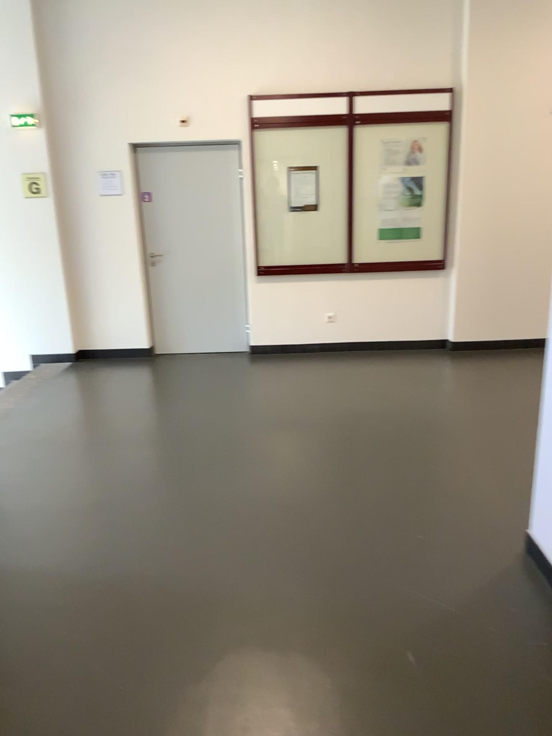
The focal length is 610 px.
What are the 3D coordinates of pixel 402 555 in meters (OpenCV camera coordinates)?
(0.56, 0.85, 2.67)

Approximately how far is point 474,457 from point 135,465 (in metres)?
2.01

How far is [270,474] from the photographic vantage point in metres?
3.47

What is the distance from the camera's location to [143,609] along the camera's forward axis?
236 centimetres

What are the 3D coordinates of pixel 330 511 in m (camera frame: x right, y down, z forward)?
(0.28, 0.76, 3.04)

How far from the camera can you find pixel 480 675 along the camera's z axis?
78.6 inches

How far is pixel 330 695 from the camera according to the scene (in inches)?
76.5

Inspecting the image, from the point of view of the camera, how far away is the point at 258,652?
6.97 feet

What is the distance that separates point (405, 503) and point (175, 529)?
1160 mm

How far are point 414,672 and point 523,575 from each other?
0.76 meters

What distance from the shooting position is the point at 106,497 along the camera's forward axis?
325 centimetres

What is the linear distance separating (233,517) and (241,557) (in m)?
0.35

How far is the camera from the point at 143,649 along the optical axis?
7.06ft

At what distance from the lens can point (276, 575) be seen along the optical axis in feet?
8.37

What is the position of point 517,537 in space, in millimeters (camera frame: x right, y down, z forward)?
(1106, 810, 2775)

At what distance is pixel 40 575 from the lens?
2.60 metres

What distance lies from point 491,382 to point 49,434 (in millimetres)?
3389

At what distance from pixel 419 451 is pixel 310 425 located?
799mm
